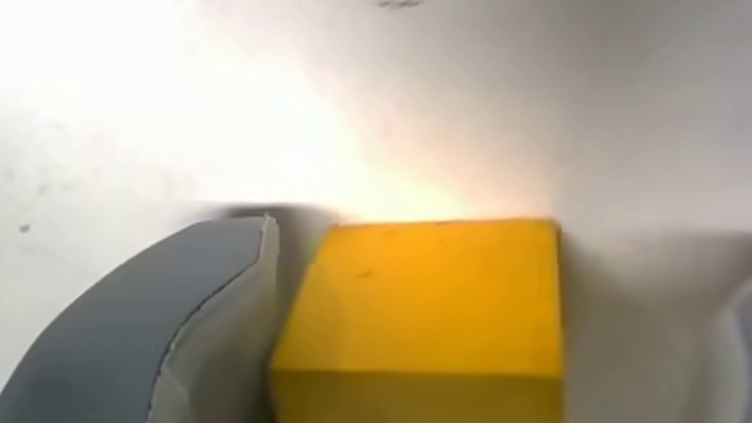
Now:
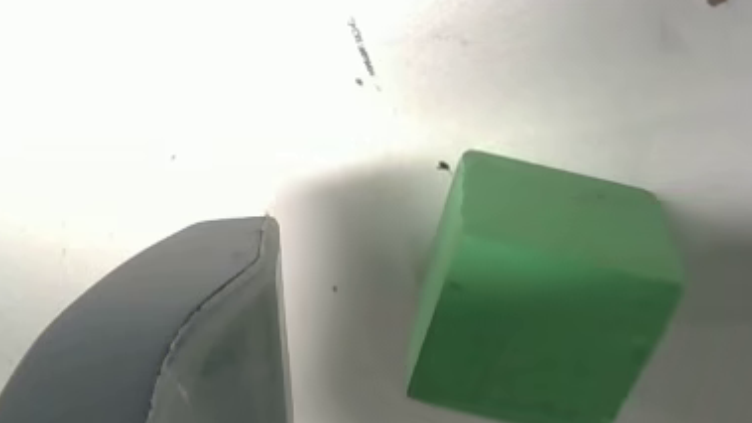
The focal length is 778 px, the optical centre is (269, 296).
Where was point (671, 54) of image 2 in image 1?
out of view
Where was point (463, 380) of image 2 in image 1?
moved
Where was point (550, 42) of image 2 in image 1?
out of view
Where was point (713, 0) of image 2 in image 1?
out of view
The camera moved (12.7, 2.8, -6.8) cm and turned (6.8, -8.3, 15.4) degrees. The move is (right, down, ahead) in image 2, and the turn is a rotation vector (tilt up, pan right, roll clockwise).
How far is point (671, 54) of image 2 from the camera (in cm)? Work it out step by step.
Same point in image 1: out of view, so can't triangulate
Estimated depth ≈ 14.8 cm
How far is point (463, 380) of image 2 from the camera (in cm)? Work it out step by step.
Same point in image 1: it moved, so can't triangulate
Estimated depth ≈ 15.5 cm
